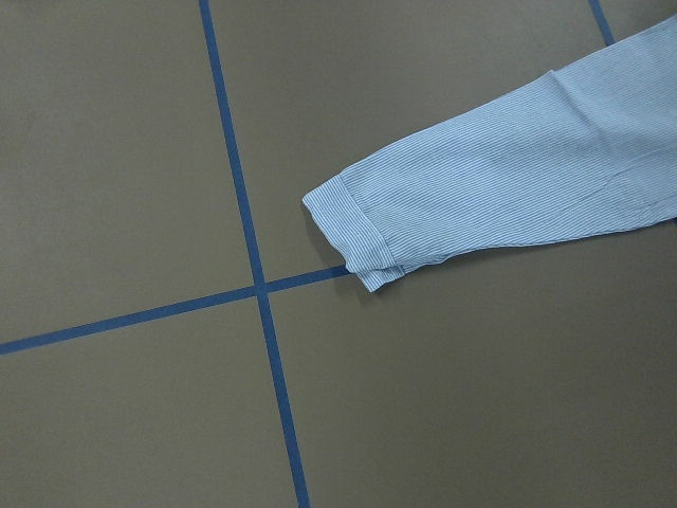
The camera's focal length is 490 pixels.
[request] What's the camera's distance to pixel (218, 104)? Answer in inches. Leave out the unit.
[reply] 20
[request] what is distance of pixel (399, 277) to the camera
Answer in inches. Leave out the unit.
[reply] 18
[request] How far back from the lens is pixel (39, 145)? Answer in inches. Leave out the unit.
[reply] 19
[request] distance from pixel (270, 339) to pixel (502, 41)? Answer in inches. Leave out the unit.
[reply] 15
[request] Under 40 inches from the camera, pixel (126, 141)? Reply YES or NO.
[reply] YES
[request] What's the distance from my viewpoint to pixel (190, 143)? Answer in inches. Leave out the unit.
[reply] 19
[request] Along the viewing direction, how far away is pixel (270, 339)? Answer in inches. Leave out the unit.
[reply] 18
